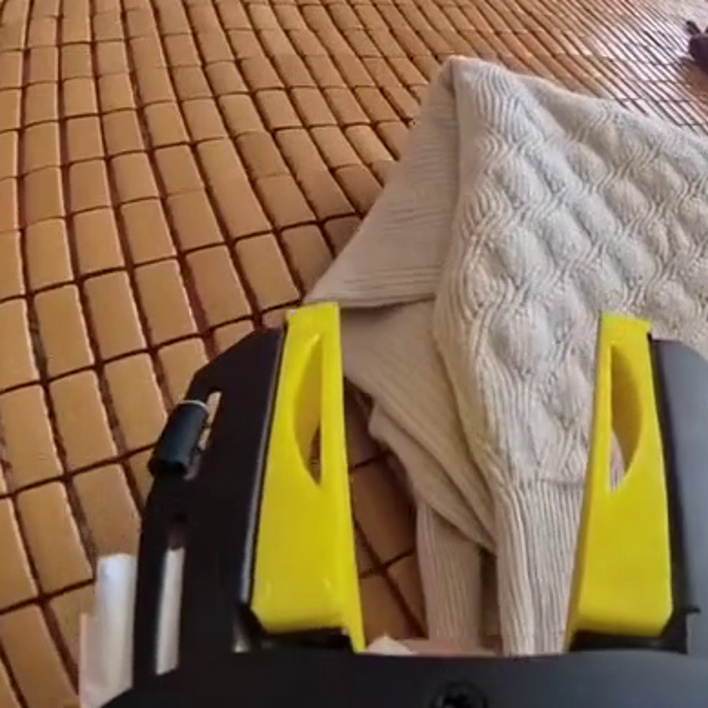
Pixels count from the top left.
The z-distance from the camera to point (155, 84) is 29.8 centimetres.
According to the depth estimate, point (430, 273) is 21.5 centimetres from the camera.
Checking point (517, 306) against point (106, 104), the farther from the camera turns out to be point (106, 104).
